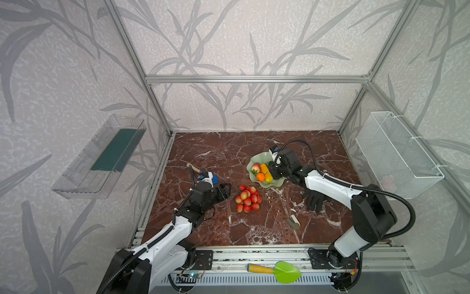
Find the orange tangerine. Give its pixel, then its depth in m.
(260, 176), 0.975 m
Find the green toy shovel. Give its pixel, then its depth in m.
(284, 272), 0.725 m
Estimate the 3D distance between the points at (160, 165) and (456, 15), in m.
1.426
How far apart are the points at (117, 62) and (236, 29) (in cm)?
54.4
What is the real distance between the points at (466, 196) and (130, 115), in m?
1.314
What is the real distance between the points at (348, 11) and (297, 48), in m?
0.237
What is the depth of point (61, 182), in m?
0.549
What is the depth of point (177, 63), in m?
0.916
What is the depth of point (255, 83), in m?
1.011
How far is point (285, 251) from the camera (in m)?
0.792
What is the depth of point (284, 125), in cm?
125.1
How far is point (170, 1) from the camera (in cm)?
72.3
